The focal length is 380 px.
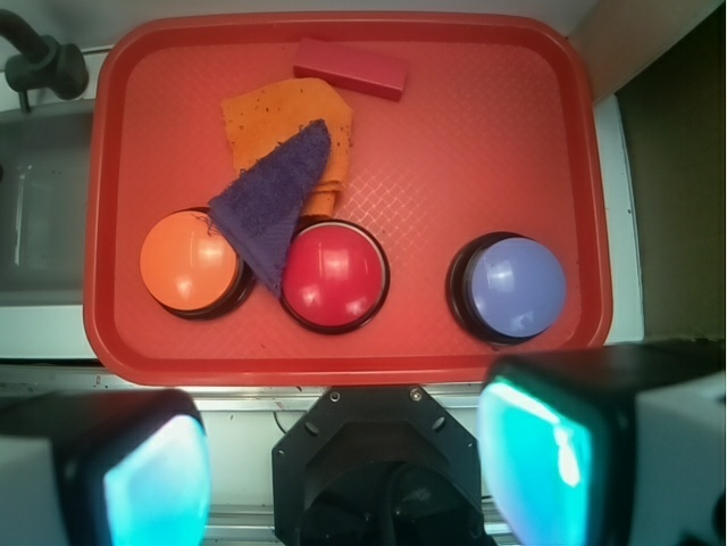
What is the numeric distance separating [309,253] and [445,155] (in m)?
0.143

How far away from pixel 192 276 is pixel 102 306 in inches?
3.53

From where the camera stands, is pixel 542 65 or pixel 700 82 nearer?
pixel 700 82

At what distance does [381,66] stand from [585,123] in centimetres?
17.7

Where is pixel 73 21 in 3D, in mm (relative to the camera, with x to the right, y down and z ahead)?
(-253, -239, 312)

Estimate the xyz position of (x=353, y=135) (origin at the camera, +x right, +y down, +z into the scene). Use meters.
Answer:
(0.007, -0.117, 0.306)

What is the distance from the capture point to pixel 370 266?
27.3 cm

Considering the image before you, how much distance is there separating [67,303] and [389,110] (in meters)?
0.324

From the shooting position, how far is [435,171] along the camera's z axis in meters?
0.305

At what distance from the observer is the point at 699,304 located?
262 mm

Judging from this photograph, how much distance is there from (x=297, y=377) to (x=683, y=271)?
317mm

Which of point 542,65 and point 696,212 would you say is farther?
point 542,65

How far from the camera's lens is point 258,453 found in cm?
29.7

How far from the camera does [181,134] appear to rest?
31.1cm

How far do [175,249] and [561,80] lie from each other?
13.83 inches

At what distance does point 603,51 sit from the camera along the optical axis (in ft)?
0.904

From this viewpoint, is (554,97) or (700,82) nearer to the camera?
(700,82)

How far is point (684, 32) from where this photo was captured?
0.205 metres

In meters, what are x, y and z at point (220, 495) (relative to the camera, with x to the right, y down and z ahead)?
(-0.101, 0.175, 0.294)

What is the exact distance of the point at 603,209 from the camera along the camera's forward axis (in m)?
0.293

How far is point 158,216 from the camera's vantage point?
30.4cm
